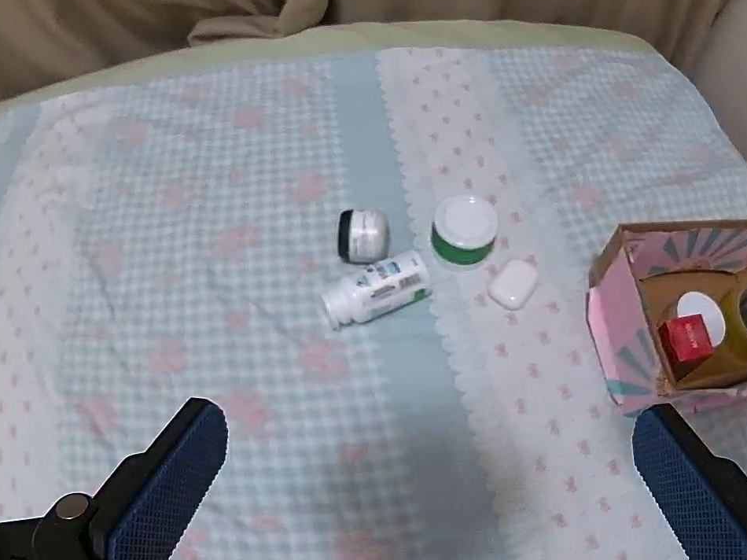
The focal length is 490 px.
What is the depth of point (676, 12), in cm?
86.1
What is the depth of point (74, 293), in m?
0.444
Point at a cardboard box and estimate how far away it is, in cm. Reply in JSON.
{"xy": [648, 263], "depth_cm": 50.4}
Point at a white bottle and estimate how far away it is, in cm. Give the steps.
Pixel: (390, 285)
Opposite edges: (326, 311), (426, 268)
Apparent size = sqrt((426 - 326)^2 + (311 - 268)^2) = 109 px
True size: about 10.5 cm
Distance = focal length * true size / apparent size = 490 * 10.5 / 109 = 47.2 cm
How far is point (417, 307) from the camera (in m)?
0.493
